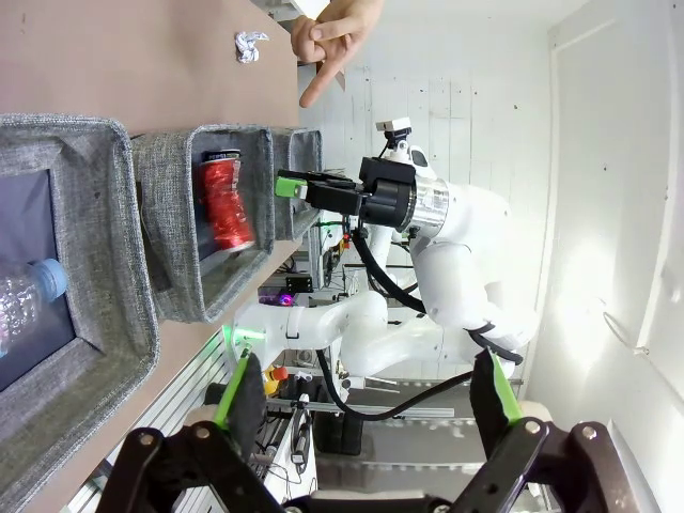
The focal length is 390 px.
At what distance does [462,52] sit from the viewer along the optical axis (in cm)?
286.0

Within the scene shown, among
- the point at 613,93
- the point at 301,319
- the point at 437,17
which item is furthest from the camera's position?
the point at 437,17

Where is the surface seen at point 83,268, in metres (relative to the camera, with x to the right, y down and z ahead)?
(-0.242, 0.006, 0.302)

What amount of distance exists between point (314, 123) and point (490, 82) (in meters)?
1.56

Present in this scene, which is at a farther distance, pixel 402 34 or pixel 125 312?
pixel 402 34

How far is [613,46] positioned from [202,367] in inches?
109.38

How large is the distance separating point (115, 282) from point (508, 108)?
336.6 cm

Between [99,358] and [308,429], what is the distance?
109.3 centimetres

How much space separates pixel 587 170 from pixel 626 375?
149.4 centimetres

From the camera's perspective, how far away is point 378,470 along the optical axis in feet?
9.78

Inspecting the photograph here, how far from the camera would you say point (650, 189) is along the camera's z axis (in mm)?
1678

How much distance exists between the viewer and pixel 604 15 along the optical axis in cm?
176.4

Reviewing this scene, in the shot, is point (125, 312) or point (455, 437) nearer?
point (125, 312)

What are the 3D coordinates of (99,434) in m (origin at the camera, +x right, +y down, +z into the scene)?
(-0.255, 0.179, 0.318)

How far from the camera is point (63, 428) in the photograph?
220 mm

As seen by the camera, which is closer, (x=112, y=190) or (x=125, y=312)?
(x=112, y=190)

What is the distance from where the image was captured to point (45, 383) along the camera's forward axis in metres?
0.25

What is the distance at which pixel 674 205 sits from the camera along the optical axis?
1489 mm

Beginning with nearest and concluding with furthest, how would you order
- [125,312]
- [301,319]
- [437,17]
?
[125,312], [301,319], [437,17]

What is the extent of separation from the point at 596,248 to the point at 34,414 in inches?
117.39

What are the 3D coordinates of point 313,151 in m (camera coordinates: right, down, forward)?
(-0.080, -0.281, 0.956)

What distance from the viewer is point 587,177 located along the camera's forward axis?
245.6 cm

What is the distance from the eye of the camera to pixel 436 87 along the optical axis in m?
2.99
